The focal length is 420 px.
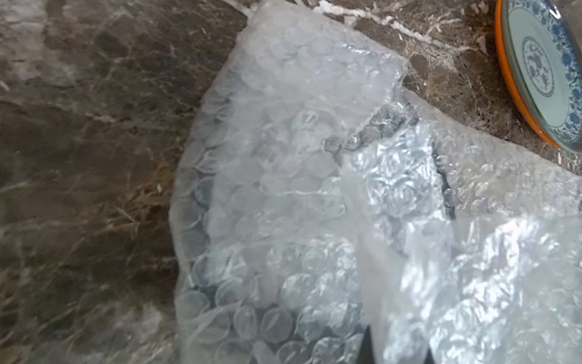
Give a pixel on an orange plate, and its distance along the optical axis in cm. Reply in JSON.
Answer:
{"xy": [502, 46], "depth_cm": 28.1}

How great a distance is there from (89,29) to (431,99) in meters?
0.19

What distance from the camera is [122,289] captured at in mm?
166

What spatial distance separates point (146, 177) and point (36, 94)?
4.2 centimetres

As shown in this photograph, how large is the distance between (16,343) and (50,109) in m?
0.07

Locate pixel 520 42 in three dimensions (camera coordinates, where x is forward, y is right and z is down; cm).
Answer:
(31.1, 19.3, -10.9)

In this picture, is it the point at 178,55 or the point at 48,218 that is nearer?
the point at 48,218

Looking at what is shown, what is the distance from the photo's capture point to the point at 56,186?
16.0cm

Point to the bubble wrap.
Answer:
(380, 189)

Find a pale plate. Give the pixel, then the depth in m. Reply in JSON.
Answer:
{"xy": [541, 60], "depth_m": 0.327}

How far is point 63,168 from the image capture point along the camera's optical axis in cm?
16.1

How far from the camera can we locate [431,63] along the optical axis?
0.866ft

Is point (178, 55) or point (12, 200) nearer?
point (12, 200)

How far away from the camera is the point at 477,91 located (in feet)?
0.94

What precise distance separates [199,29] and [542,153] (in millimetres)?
289

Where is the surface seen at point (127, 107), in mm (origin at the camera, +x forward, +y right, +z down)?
(172, -59, -27)

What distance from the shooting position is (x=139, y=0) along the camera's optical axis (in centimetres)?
17.7

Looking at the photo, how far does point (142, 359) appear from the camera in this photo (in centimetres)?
16.7

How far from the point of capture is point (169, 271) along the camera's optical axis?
17.3cm
